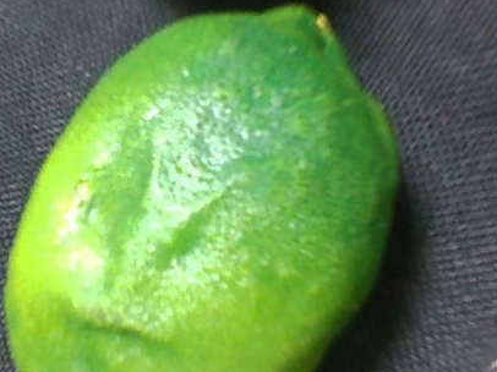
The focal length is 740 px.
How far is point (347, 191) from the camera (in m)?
0.118
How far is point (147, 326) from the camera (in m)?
0.113
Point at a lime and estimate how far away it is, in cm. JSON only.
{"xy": [203, 230], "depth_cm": 11.4}
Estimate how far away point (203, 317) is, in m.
0.113
